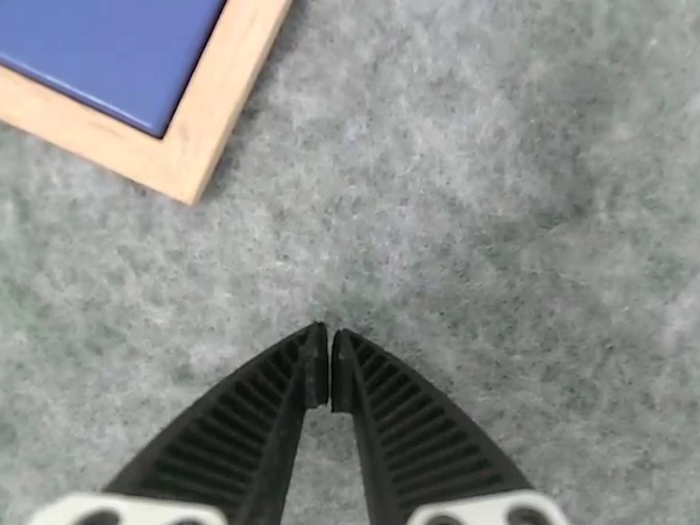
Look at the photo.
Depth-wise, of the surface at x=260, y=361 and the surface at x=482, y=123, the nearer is the surface at x=260, y=361.
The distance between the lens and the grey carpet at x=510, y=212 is 13 centimeters.
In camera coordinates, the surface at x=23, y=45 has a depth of 11 centimeters.
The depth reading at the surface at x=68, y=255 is 12 centimeters.
